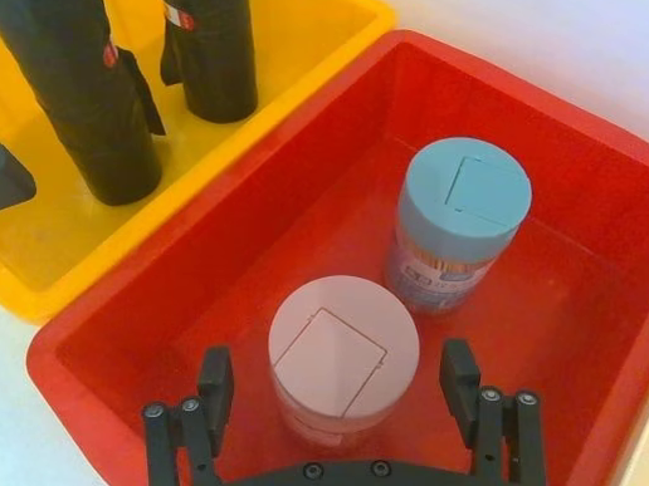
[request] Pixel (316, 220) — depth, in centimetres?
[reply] About 27.8 centimetres.
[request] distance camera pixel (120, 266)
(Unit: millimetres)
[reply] About 186 millimetres.
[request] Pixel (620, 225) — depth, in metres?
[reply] About 0.246 metres.
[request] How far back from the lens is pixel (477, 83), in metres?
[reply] About 0.242 metres.
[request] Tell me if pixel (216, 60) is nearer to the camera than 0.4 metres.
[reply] Yes.
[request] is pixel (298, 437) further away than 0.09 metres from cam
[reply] Yes.
